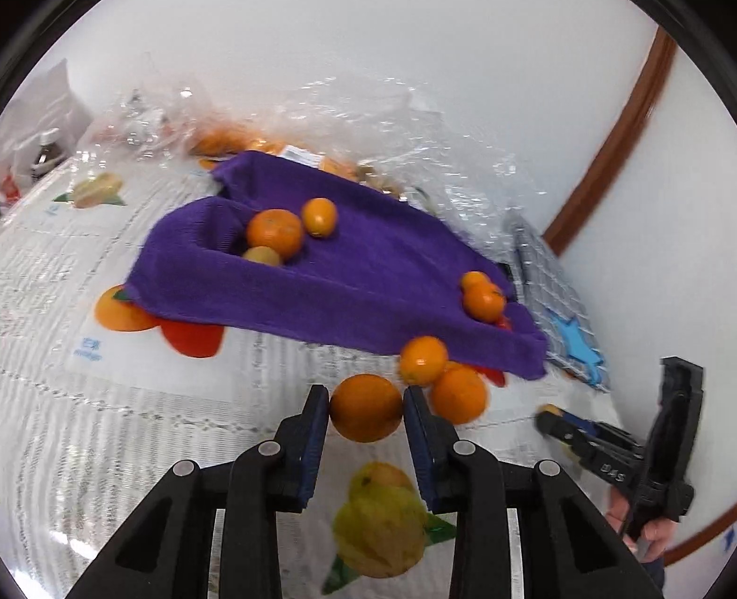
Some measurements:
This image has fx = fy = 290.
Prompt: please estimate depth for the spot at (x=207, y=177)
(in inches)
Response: 10.4 in.

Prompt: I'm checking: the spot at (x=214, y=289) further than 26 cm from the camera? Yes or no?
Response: No.

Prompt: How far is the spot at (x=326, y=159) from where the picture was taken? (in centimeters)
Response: 35.7 cm.

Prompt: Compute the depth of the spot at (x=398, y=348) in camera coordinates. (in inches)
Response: 7.8 in.

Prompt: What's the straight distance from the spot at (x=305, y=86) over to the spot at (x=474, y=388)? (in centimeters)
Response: 43.3 cm.

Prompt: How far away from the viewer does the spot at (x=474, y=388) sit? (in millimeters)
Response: 171 mm.

